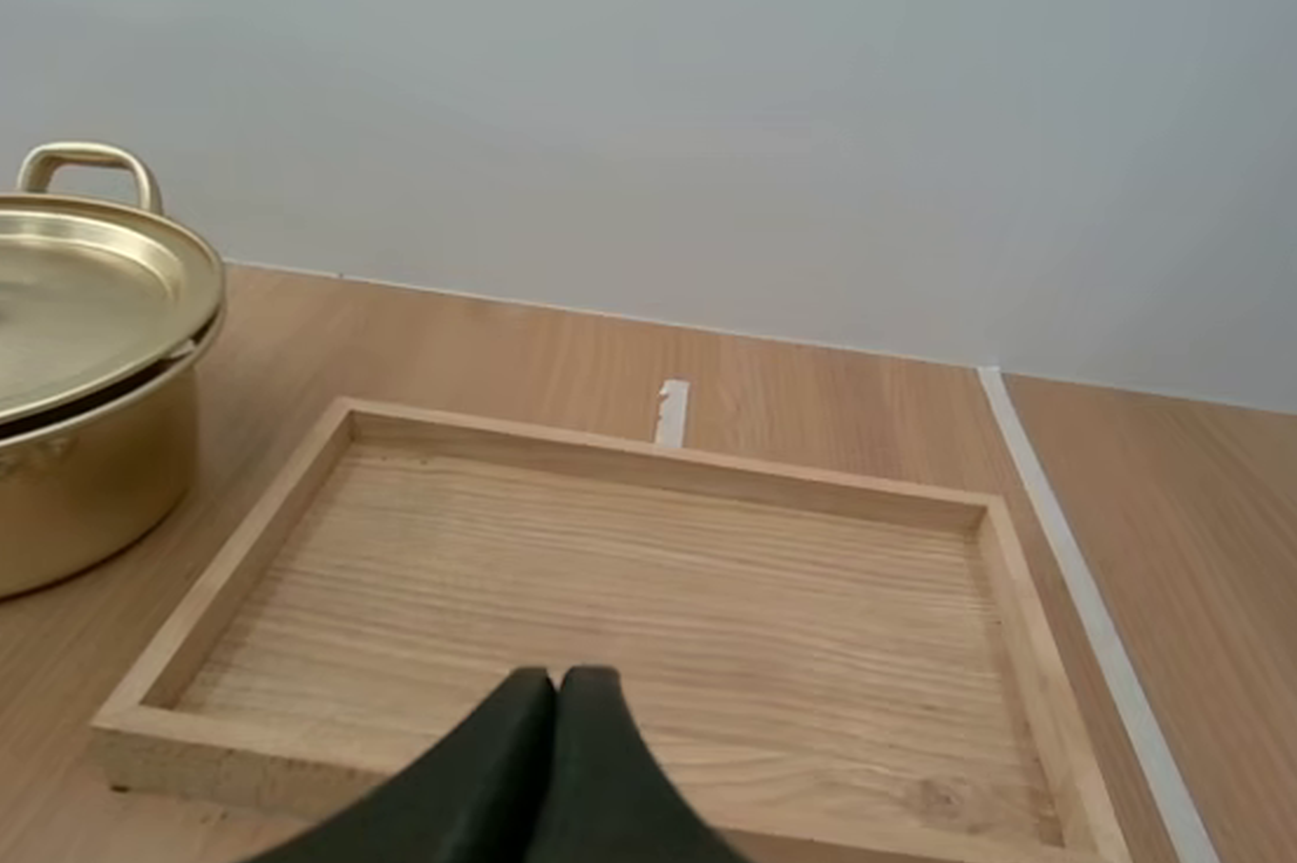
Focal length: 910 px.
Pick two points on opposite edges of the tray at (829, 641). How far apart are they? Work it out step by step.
True size ≈ 26.2 cm
Edge pixels: (190, 589), (1081, 725)
Size in pixels = √((1081 − 190)² + (725 − 589)²) = 901 px
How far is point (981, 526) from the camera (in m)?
0.345
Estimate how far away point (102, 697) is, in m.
0.257
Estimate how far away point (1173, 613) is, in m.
0.341
